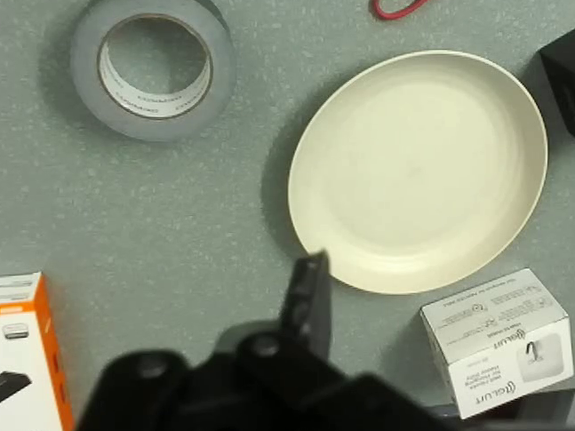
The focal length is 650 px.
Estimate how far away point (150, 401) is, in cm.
10.0
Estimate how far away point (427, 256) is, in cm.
67.6
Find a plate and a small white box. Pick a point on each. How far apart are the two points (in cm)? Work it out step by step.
Plate: pixel (415, 167), depth: about 62.5 cm
Small white box: pixel (500, 342), depth: about 65.1 cm
Offset across the image: about 19.4 cm
Depth offset = 65.1 - 62.5 = 2.6 cm
Total distance = sqrt(offset across the image^2 + depth offset^2) = sqrt(19.4^2 + 2.6^2) = 19.6 cm
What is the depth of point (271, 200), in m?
0.612
